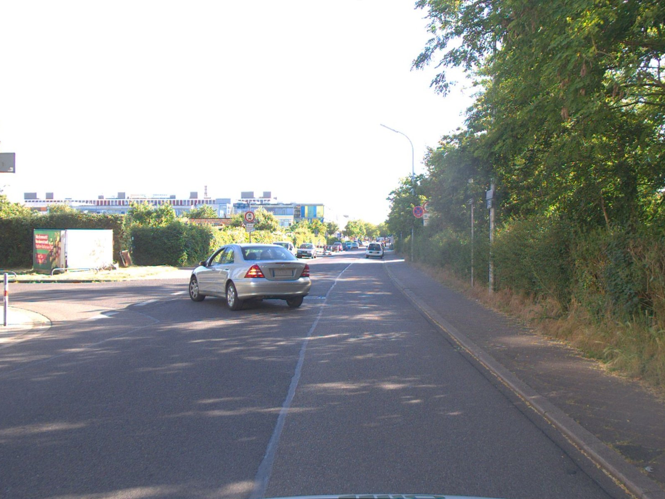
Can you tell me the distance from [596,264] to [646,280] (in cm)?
193

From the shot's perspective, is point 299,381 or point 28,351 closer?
point 299,381

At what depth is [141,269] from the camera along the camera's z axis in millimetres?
31135

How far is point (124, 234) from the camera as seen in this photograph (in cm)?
3500

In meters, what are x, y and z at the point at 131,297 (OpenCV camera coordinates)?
(-5.27, 1.21, 17.83)

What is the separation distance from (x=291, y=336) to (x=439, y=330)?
2516 millimetres

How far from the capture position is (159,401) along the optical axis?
631cm

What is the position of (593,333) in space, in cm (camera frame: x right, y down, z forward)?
(369, 114, 937)

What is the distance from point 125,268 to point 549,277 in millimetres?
22760

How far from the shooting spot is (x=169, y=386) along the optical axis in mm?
6945

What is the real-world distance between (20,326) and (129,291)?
24.3ft

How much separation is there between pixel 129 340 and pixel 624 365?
23.1 feet

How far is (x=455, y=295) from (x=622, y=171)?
6906 mm

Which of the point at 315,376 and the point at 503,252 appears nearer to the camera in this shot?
the point at 315,376

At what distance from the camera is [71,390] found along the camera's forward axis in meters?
6.95

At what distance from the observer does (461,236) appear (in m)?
22.4

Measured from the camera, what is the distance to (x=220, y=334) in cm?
1064

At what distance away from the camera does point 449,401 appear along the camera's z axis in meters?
6.39

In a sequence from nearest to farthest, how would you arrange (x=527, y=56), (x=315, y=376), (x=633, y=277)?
(x=527, y=56) < (x=315, y=376) < (x=633, y=277)

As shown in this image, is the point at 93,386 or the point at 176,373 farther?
the point at 176,373

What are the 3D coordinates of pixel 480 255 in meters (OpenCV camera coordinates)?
(4.11, 0.17, 18.54)

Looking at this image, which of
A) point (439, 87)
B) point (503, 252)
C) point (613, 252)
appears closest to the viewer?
point (613, 252)

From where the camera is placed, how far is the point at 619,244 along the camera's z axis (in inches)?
362
